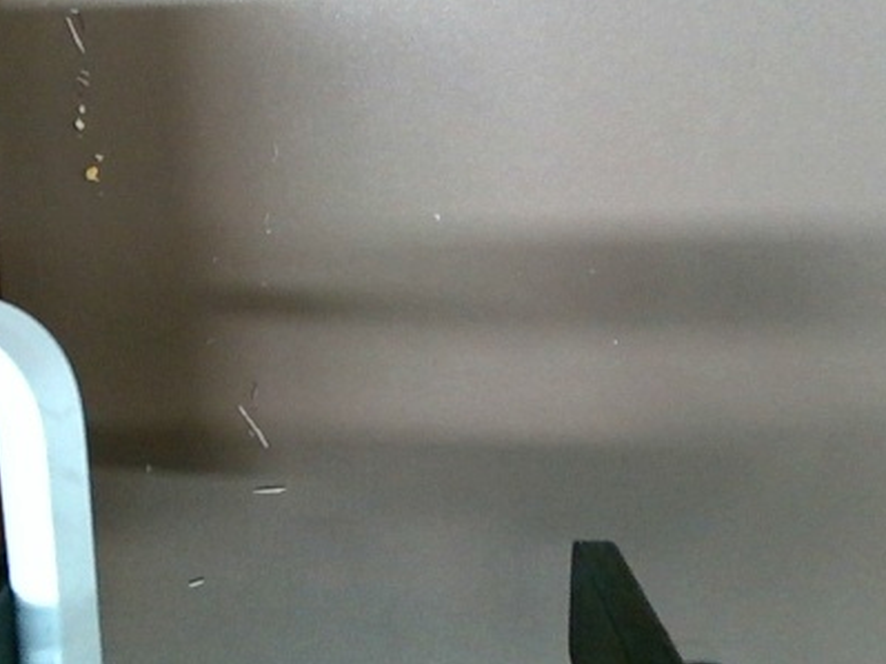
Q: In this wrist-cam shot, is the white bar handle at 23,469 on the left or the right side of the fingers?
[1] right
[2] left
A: [2]
